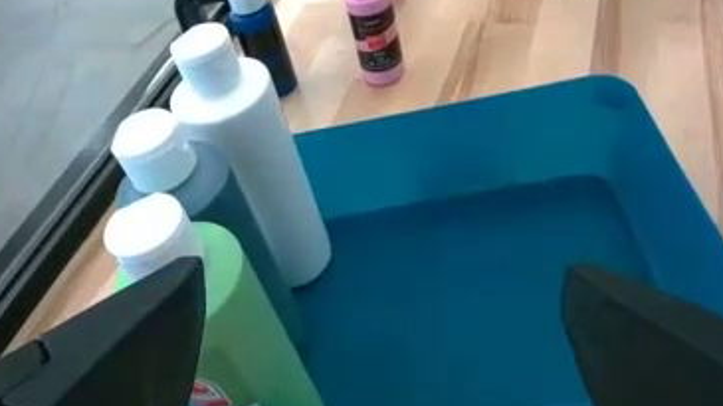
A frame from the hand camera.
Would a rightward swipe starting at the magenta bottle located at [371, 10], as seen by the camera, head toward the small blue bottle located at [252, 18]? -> No
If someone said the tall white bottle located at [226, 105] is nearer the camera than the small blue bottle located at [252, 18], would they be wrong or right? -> Right
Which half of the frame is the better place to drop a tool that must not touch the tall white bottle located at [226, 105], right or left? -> Right
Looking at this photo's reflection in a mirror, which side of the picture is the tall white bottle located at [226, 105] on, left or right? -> Right
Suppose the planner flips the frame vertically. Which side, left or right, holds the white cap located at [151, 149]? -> Left
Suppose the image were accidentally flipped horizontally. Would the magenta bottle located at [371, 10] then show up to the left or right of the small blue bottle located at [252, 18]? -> Left
